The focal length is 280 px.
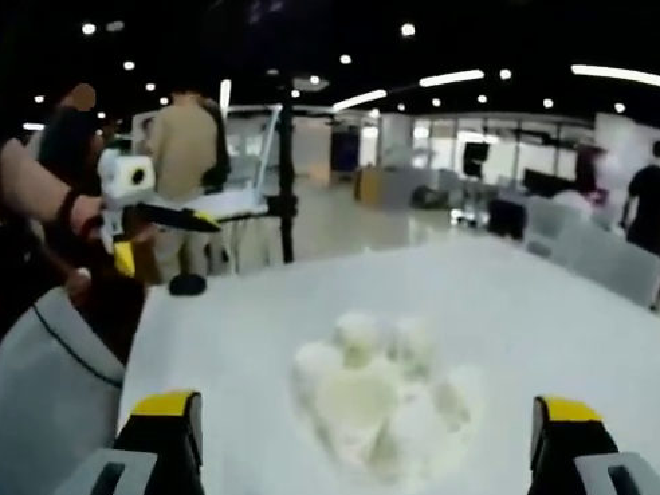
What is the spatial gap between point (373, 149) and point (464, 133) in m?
1.831

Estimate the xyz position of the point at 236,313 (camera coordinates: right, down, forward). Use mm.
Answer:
(-179, 120, 509)

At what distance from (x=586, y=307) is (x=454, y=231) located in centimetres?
400.4

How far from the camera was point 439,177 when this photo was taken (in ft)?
16.407

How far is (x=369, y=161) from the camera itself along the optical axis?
17.967 ft

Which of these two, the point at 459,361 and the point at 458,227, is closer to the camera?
the point at 459,361

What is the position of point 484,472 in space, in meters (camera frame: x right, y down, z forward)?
(0.153, 0.232, 0.190)

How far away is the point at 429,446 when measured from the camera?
17.5cm

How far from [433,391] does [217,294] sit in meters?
0.480

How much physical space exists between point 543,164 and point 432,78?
2.494 m

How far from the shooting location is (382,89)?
4.930 meters

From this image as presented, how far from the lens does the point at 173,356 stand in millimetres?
379

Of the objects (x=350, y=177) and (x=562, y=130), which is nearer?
(x=562, y=130)

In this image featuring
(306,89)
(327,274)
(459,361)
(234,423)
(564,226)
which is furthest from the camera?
(306,89)

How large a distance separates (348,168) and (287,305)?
530.1 cm

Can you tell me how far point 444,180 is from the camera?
497.2cm

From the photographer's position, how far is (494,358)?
36.7 centimetres

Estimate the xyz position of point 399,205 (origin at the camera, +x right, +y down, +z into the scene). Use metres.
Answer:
(1.288, -0.799, 5.223)

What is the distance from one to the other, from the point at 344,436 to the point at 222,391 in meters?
0.196

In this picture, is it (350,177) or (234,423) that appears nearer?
(234,423)

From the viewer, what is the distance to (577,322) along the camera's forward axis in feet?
1.415

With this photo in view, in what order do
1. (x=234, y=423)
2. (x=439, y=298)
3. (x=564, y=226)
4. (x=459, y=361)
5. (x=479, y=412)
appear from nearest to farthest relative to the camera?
(x=479, y=412), (x=234, y=423), (x=459, y=361), (x=439, y=298), (x=564, y=226)

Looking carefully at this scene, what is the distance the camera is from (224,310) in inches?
20.36
